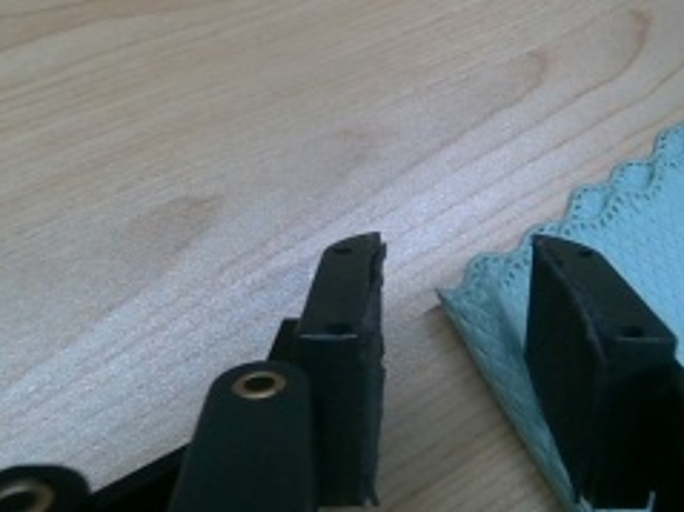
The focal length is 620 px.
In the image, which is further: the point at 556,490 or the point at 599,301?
the point at 556,490

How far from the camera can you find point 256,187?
12.3 centimetres

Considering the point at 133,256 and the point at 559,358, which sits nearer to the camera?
the point at 559,358

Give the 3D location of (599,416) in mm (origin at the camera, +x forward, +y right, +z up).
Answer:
(68, 29, -18)

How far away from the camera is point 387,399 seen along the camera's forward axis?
107 mm

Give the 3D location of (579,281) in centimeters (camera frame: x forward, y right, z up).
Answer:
(7.7, 3.1, -0.3)

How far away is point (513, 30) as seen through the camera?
0.146m

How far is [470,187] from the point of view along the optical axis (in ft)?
0.415

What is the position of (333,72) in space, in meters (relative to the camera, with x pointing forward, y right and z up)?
(0.136, -0.002, 0.040)

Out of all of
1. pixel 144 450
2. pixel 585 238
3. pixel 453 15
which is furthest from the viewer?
pixel 453 15

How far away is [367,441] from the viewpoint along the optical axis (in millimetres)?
78

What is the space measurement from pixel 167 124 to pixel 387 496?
0.271 feet

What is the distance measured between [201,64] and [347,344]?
86mm

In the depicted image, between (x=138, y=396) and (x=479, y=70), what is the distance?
0.099 meters

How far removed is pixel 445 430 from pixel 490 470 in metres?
0.010

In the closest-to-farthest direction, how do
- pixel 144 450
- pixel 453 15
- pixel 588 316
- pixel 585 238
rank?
pixel 588 316 < pixel 144 450 < pixel 585 238 < pixel 453 15

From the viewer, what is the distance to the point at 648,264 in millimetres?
122

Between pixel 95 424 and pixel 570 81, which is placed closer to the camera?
pixel 95 424

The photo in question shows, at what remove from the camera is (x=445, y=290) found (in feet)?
0.363

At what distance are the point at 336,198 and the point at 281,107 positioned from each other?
0.080 feet

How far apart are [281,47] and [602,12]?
81mm

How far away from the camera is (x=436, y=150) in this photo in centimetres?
13.0

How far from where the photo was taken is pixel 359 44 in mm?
140
